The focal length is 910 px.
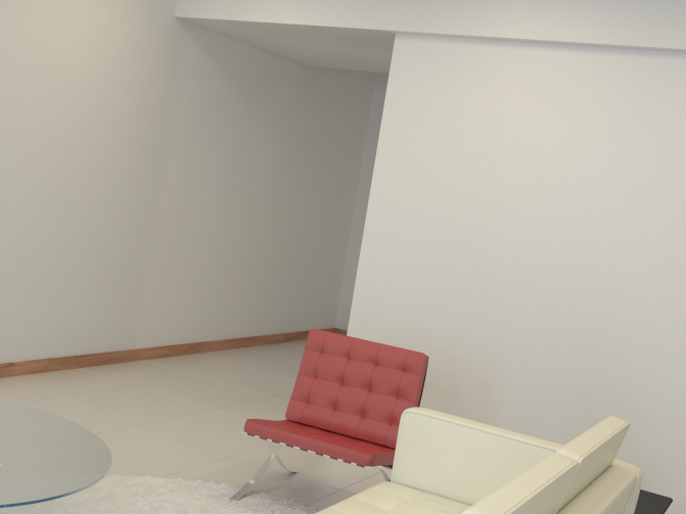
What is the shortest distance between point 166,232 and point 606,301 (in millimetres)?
3667

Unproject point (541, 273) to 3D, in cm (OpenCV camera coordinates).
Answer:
(126, 10, 573)

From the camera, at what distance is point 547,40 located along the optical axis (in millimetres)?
5637

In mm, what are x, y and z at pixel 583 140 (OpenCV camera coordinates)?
(1515, -731, 5608)

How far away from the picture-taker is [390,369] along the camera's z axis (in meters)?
4.89

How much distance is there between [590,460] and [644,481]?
2.82m

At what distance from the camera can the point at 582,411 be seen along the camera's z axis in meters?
5.60

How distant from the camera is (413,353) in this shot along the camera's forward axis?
192 inches

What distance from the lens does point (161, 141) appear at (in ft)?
23.7

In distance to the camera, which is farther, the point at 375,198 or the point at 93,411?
the point at 375,198

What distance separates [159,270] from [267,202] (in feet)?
5.07

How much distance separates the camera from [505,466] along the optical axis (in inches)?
143

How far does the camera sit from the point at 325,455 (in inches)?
174

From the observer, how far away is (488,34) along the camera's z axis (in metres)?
5.83

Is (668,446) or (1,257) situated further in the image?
(1,257)

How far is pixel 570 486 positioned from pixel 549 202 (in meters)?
3.18

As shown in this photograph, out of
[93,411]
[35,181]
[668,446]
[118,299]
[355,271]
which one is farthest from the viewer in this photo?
[355,271]

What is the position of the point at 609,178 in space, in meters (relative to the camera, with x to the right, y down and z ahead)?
(1.65, -0.48, 5.53)

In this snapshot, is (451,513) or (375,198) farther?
(375,198)

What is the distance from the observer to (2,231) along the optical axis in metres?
6.06

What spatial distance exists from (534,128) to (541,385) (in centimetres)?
163

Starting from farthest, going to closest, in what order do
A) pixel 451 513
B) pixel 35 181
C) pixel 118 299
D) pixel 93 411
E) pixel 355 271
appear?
1. pixel 355 271
2. pixel 118 299
3. pixel 35 181
4. pixel 93 411
5. pixel 451 513

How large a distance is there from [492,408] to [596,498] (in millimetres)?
2921
